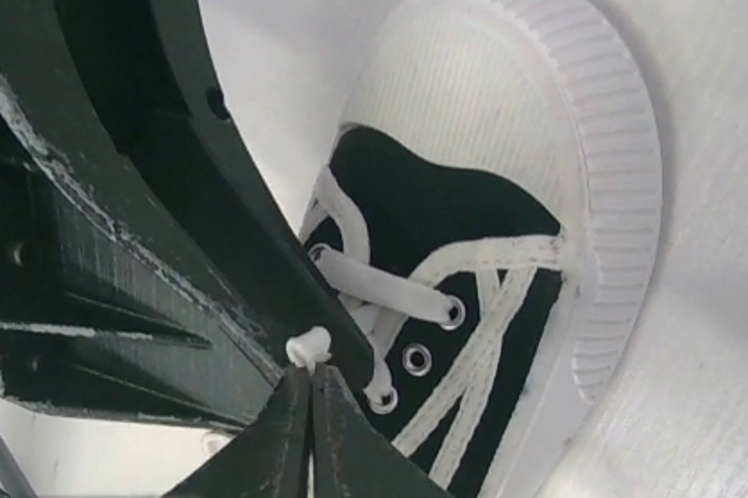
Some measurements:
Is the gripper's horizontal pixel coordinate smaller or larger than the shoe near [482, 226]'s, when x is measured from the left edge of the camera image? Smaller.
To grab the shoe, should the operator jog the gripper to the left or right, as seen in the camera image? Right.
